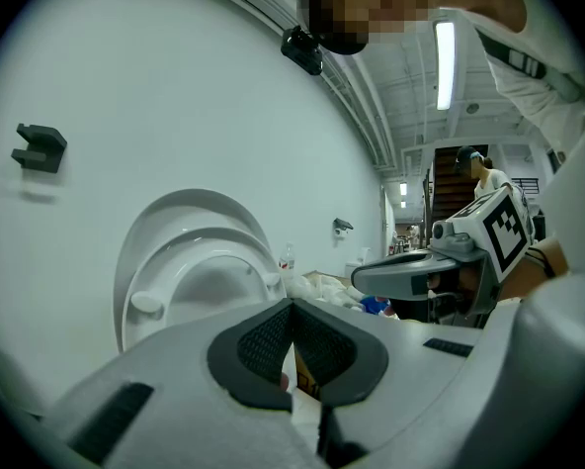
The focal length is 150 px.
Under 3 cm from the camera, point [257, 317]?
No.
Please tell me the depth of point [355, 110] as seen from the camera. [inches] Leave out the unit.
63.6
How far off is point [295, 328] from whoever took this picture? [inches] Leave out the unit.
3.9
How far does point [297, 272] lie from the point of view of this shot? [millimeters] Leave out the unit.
899
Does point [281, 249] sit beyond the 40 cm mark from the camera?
Yes.
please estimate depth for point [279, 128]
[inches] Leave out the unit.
29.7
